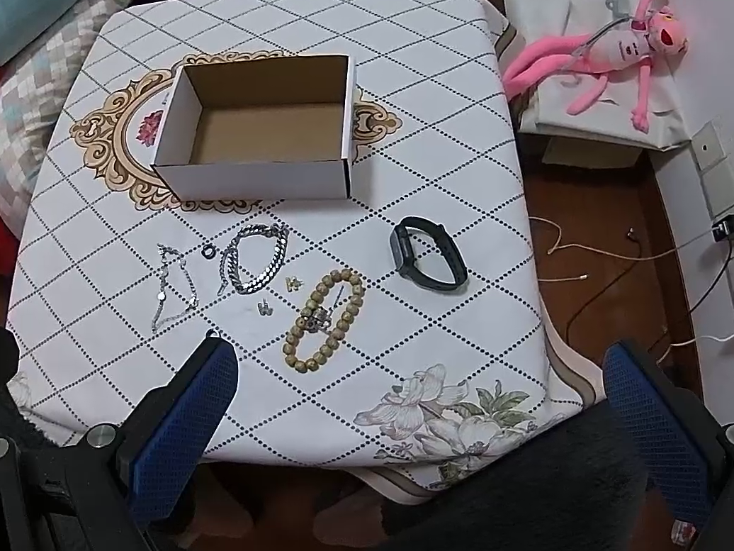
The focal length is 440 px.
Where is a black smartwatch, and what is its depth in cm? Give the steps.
Location: (402, 241)
Opposite edges: (407, 217), (441, 291)
Size in pixels = √((441 − 407)² + (291 − 217)²) = 81 px
Real size ≈ 7.1 cm
Depth = focal length × real size ÷ size in pixels = 440 × 7.1 ÷ 81 = 38.6 cm
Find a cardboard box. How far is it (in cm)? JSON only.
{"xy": [244, 129], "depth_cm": 42.7}
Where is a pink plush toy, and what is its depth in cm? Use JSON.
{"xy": [654, 33], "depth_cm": 71.3}
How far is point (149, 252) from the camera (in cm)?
36.5
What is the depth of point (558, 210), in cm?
92.4
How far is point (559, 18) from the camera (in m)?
0.900
